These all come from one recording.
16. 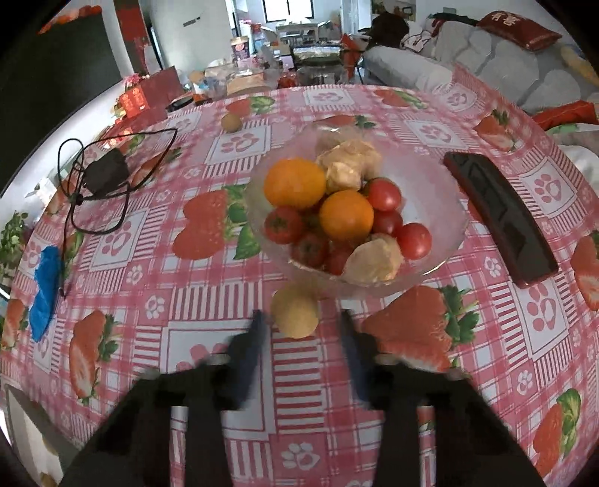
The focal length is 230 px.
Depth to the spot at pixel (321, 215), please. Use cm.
12.9 centimeters
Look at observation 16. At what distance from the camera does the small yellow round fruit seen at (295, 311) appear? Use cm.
11.1 centimeters
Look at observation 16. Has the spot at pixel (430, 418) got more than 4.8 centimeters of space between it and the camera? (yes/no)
yes
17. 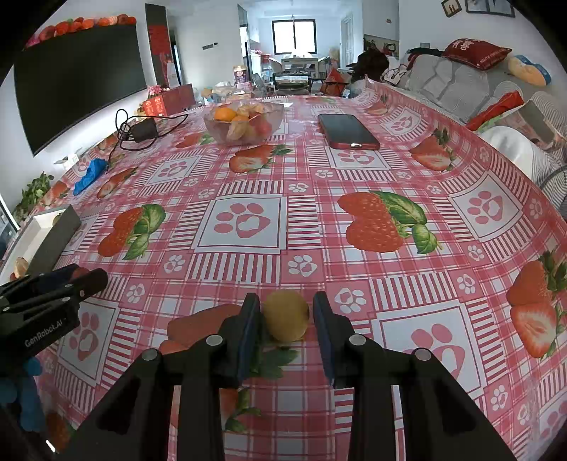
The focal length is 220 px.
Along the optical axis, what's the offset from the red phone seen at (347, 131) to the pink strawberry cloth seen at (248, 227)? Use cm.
-12.4 centimeters
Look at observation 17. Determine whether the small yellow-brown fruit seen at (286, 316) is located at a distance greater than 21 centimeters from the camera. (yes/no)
no
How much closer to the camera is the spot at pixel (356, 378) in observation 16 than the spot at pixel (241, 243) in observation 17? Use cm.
8.8 centimeters
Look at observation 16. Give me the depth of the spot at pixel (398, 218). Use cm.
12.9 centimeters
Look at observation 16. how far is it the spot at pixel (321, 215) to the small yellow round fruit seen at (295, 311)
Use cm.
5.5 centimeters
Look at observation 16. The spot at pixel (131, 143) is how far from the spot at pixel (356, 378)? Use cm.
50.6 centimeters
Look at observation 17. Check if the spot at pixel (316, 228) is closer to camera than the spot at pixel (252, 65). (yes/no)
yes
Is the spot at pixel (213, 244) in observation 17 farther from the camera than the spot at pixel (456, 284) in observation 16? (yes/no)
yes
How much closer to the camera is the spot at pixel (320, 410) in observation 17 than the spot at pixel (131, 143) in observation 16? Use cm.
23.5 centimeters
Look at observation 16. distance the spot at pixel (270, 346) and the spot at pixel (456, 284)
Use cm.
12.6 centimeters
